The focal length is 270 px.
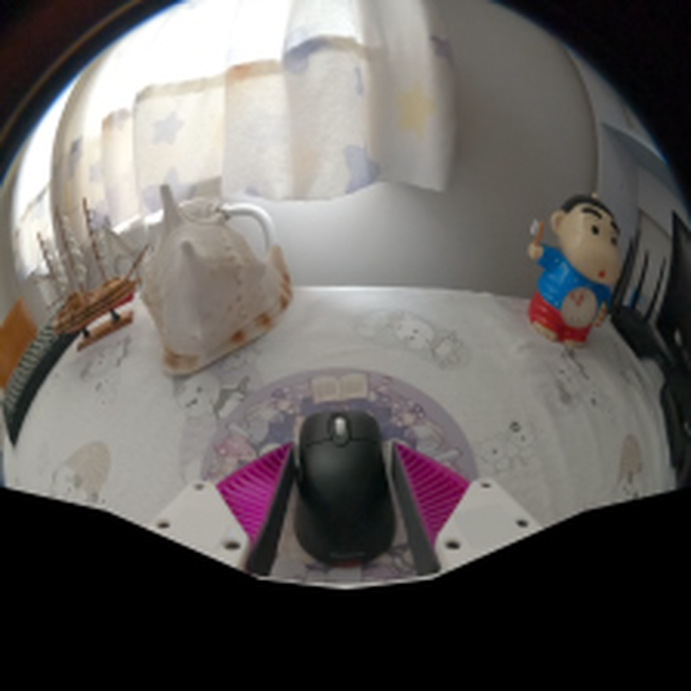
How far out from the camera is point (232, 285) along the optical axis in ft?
0.850

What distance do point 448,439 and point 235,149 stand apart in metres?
0.553

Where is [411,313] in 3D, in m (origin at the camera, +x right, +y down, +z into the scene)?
(0.086, -0.041, 0.345)

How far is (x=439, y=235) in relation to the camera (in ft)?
1.839

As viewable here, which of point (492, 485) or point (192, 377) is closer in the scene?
point (492, 485)

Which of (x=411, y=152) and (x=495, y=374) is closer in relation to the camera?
(x=495, y=374)

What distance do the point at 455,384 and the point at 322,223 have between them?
0.470 metres

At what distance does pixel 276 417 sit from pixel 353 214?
485 mm

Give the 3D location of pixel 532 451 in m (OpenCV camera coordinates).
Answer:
(0.176, 0.102, 0.193)

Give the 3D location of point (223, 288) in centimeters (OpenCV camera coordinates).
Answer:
(-12.3, -5.6, 24.8)

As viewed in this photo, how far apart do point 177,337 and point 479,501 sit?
287 mm

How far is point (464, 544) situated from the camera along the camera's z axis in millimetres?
60

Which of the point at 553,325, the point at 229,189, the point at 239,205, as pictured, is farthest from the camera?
the point at 239,205

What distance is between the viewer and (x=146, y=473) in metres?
0.169

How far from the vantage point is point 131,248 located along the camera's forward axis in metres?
0.284

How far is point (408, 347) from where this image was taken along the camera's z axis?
298 millimetres

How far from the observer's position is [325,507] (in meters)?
0.129

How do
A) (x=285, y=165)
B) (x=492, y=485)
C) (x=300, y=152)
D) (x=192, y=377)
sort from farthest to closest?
(x=285, y=165) → (x=300, y=152) → (x=192, y=377) → (x=492, y=485)

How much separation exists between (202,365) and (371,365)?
0.594 ft

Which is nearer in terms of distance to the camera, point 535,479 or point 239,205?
point 535,479

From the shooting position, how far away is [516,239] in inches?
20.66

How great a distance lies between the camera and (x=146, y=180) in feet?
1.247

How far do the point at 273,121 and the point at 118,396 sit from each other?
0.479m
